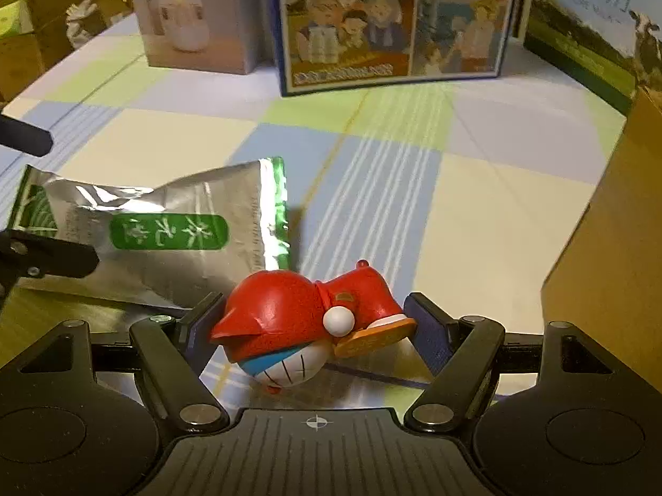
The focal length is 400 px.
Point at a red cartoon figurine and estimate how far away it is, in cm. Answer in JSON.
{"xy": [283, 324], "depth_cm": 11.5}
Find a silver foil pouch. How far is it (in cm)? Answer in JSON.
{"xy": [173, 243], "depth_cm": 18.9}
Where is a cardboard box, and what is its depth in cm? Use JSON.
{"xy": [645, 274], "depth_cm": 9.5}
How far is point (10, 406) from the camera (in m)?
0.05
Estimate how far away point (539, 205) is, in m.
0.24
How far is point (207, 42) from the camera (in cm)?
35.8
